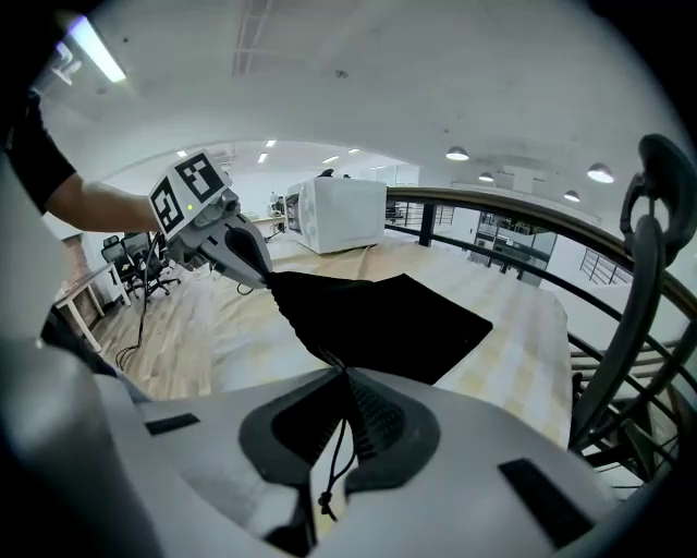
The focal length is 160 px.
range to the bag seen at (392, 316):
27cm
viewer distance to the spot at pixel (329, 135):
263cm
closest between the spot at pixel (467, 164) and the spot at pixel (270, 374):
the spot at pixel (270, 374)
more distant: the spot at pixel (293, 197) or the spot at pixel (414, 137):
the spot at pixel (414, 137)
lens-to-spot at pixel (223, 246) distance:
18cm
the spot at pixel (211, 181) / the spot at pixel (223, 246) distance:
8cm
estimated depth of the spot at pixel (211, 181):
14cm
